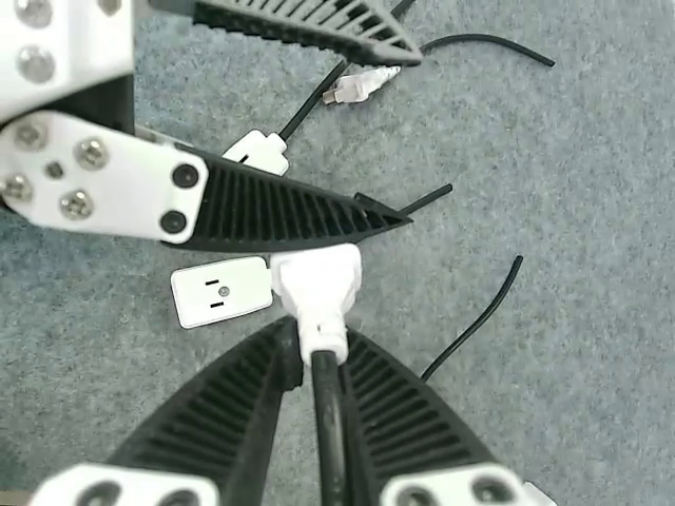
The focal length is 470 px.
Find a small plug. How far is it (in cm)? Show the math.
Location: (359, 85)
Opposite edges: (322, 96), (392, 79)
Size in pixels = √((392 - 322)² + (96 - 79)²) = 72 px
True size ≈ 4.5 cm
Distance from the camera = focal length · true size / size in pixels = 470 · 4.5 / 72 = 29.4 cm
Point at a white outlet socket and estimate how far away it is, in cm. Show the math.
Location: (217, 294)
Opposite edges: (217, 262), (228, 317)
Size in pixels = √((228 - 217)² + (317 - 262)²) = 56 px
True size ≈ 2.9 cm
Distance from the camera = focal length · true size / size in pixels = 470 · 2.9 / 56 = 24.3 cm
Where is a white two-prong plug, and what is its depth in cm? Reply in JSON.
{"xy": [316, 288], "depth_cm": 12.5}
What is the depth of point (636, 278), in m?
0.359
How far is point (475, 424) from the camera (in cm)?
31.2
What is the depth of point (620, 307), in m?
0.354
